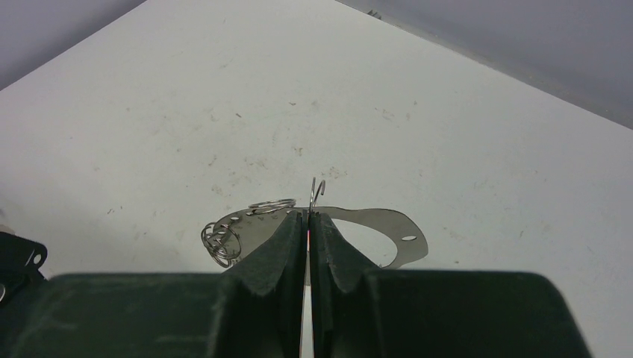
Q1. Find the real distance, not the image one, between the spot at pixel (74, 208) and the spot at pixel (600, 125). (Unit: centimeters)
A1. ~82.2 cm

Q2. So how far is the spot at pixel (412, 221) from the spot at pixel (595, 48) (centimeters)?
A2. ~40.8 cm

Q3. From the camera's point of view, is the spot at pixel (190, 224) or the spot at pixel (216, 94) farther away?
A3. the spot at pixel (216, 94)

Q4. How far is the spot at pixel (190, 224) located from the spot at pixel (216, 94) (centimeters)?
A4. ~24.1 cm

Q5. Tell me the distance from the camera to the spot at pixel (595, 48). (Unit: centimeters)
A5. ~50.2 cm

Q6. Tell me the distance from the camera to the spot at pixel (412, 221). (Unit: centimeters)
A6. ~44.5 cm

